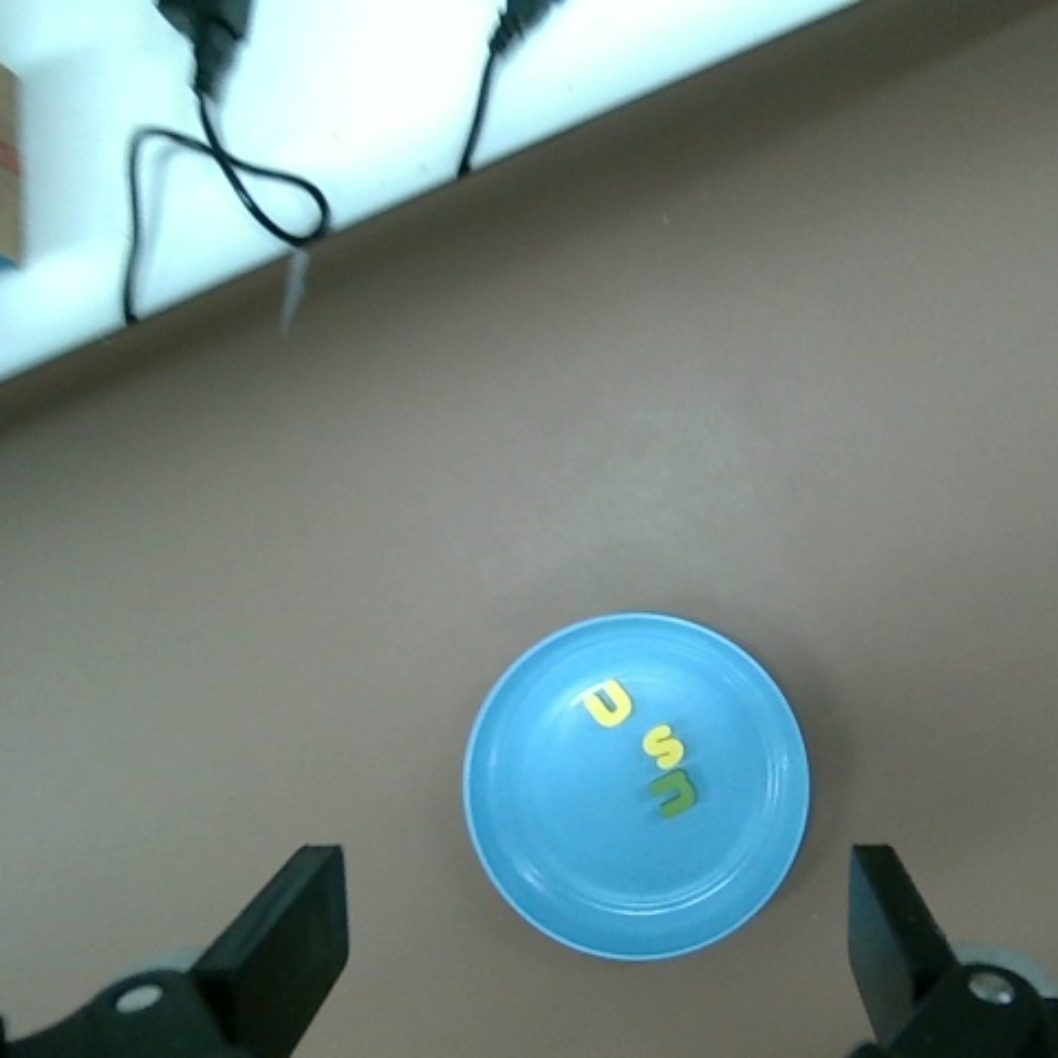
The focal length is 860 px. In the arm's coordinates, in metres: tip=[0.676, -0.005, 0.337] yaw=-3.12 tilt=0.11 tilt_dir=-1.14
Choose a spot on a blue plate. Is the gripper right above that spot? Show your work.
Blue plate: pixel (635, 781)
Going straight down, the gripper lands at: (664, 651)
Error right in the picture ~ -0.019 m
Error up in the picture ~ -0.078 m
Picture right, in the arm's axes = (cos(yaw), sin(yaw)) = (cos(-3.12), sin(-3.12)) = (-1.000, -0.022)
Picture up, in the arm's axes = (-sin(yaw), cos(yaw)) = (0.022, -1.000)
Move = error right * picture right + error up * picture up = -0.019 * (-1.000, -0.022) + (-0.078) * (0.022, -1.000) = (0.017, 0.078) m
Target = tip + move = (0.676, -0.005) + (0.017, 0.078) = (0.693, 0.073) m
Distance to move = sqrt(0.017**2 + 0.078**2) = 0.080 m
Lined up (within 0.02 m)? 0.080 >= 0.02, so no
